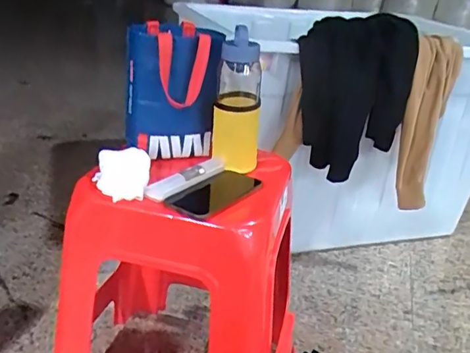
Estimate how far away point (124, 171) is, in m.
0.706
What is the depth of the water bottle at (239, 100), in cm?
79.9
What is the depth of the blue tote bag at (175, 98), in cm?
80.2
